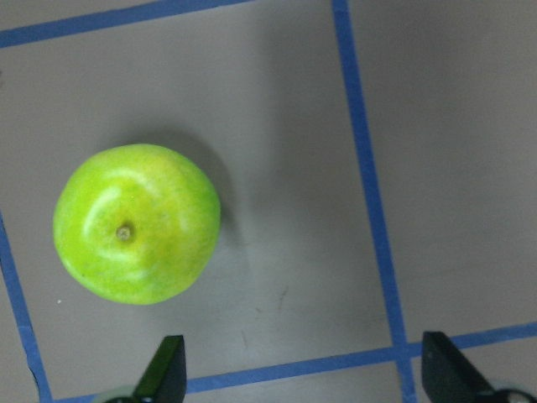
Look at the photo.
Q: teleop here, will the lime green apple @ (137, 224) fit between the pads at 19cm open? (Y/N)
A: Y
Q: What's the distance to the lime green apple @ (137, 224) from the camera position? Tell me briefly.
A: The estimated depth of the lime green apple @ (137, 224) from the camera is 18.9cm.
